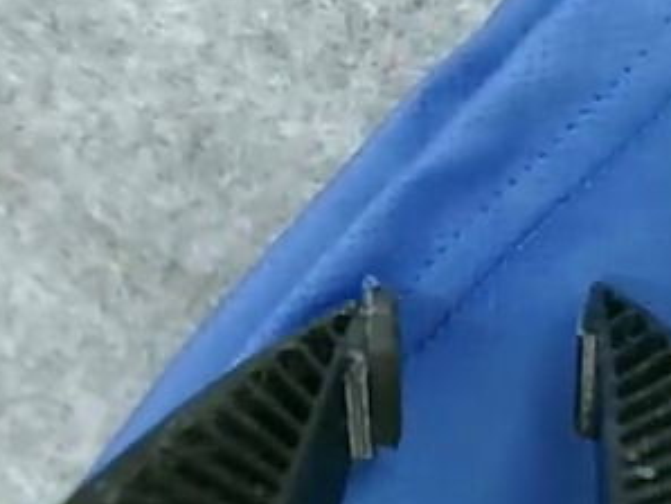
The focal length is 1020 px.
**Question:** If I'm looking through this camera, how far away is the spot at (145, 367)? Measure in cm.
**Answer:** 13.4 cm

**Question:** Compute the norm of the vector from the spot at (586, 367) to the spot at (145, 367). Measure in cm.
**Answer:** 5.5 cm

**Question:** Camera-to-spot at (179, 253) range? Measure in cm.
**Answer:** 13.2 cm

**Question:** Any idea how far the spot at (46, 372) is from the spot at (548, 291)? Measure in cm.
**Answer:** 6.3 cm

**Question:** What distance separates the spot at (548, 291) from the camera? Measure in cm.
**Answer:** 13.0 cm

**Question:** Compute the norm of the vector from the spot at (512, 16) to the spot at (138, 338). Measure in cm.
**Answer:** 6.2 cm

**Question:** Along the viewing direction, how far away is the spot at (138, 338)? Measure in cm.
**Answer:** 13.3 cm

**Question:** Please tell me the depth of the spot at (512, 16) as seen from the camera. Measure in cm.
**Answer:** 12.5 cm

